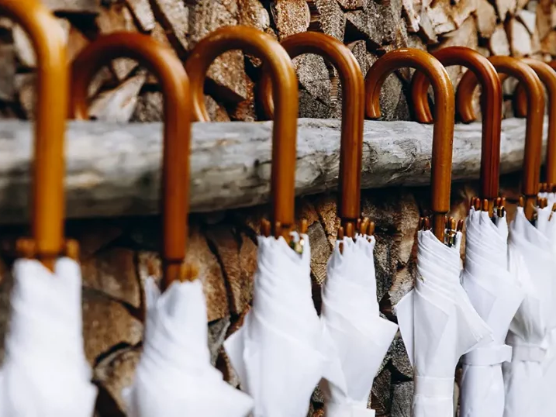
> Give me the direct distance from the umbrella canopy at (x=354, y=325) to the light brown handle at (x=172, y=127).
281 mm
> How far is the umbrella at (x=350, y=248) from me, looking through this camera?
1102 mm
> 500 mm: is pixel (x=129, y=339) farther than that from the camera? True or false?
true
> Quick one: the light brown handle at (x=172, y=127) or the white umbrella at (x=437, y=323), which is farther out from the camera?
the white umbrella
> farther from camera: pixel (x=131, y=294) than the umbrella strap tab at (x=488, y=356)? True or false?
false
